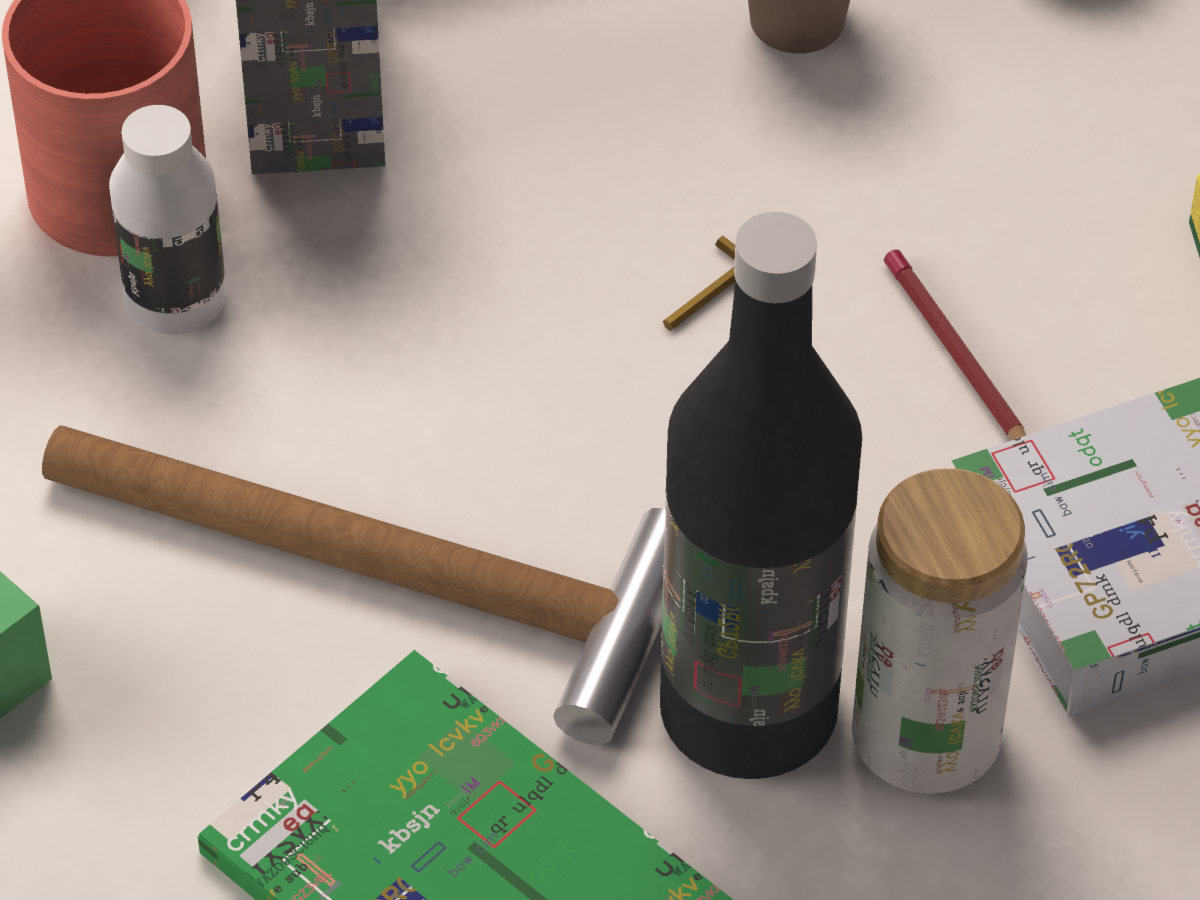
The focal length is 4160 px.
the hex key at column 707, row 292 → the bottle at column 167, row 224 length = 0.25 m
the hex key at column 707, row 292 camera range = 1.90 m
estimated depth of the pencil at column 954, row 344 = 1.88 m
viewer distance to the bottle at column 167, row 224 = 1.83 m
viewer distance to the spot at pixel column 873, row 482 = 1.84 m
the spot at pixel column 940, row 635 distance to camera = 1.64 m
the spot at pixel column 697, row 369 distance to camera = 1.88 m
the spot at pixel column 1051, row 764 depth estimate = 1.75 m
